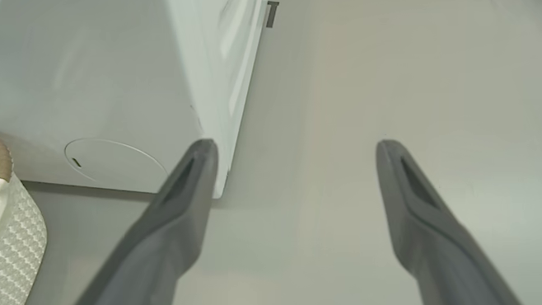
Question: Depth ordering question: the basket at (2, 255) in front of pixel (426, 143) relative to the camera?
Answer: yes

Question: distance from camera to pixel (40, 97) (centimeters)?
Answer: I'd estimate 37.6 centimeters.

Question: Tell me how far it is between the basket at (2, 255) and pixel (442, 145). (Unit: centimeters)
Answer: It comes to 57.1 centimeters.

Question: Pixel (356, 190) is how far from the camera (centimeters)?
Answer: Pixel (356, 190) sits about 55.3 centimeters away.

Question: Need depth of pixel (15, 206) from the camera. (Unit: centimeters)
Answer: Somewhere near 41.1 centimeters.

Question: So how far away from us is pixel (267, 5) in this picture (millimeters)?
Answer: It's about 848 millimeters away.

